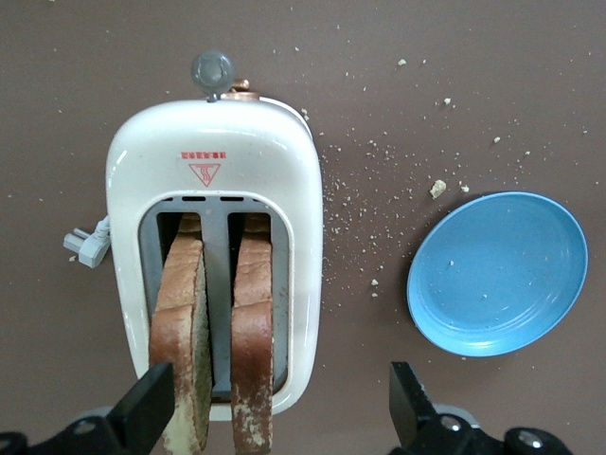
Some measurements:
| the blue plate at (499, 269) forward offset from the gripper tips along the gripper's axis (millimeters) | 249 |
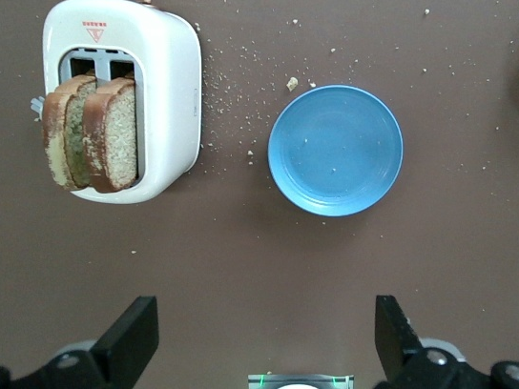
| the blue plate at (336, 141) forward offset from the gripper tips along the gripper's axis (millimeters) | 401 |
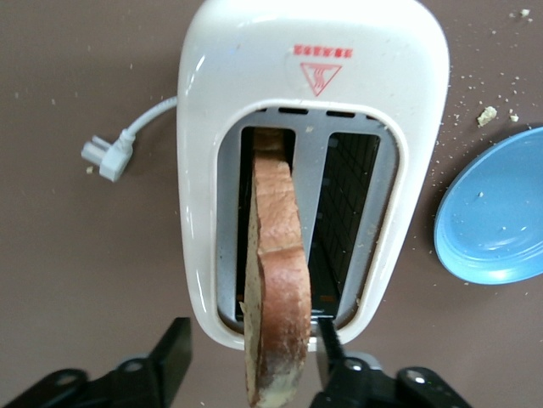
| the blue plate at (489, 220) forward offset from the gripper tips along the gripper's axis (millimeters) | 216 |
